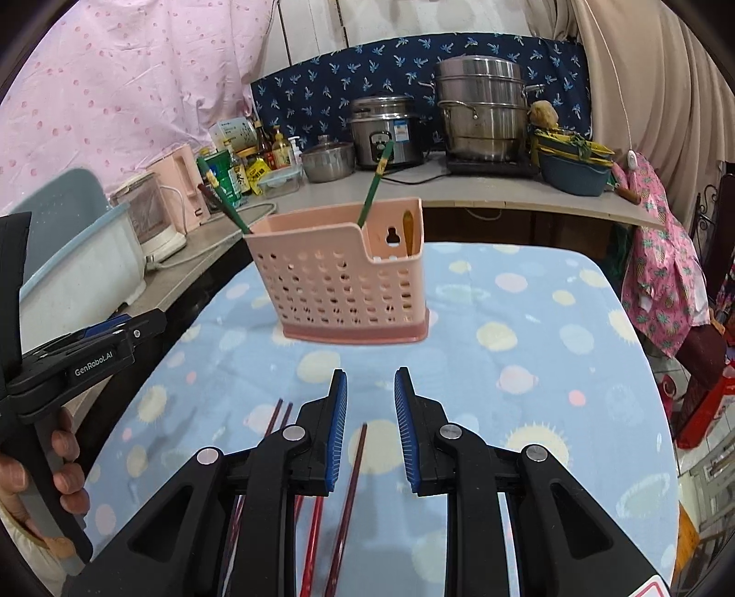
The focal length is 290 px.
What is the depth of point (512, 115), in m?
0.575
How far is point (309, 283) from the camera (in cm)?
29.2
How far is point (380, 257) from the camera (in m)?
0.323
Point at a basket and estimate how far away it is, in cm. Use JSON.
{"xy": [340, 283], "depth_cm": 28.2}
